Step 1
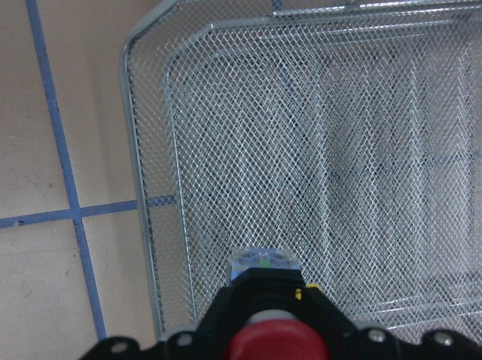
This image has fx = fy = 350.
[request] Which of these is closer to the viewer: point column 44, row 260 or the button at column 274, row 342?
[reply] The button at column 274, row 342 is closer to the camera.
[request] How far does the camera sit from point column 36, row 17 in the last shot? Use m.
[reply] Around 0.334 m.
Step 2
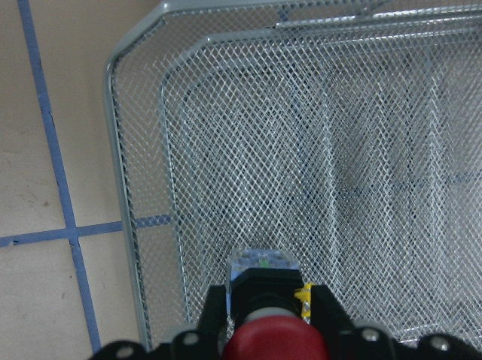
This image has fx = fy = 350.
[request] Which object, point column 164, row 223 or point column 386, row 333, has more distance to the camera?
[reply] Point column 164, row 223, I'd say.
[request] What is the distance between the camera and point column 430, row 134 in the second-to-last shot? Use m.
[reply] Estimated at 0.345 m.
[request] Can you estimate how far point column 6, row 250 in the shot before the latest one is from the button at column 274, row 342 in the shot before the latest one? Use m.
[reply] It comes to 0.350 m.
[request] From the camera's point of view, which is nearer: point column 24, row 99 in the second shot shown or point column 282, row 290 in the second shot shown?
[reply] Point column 282, row 290 in the second shot shown sits closer.
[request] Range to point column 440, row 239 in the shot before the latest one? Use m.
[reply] Its depth is about 0.355 m.
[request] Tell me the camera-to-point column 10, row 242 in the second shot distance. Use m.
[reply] Its depth is about 0.346 m.
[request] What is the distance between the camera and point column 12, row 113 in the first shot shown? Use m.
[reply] Roughly 0.345 m.
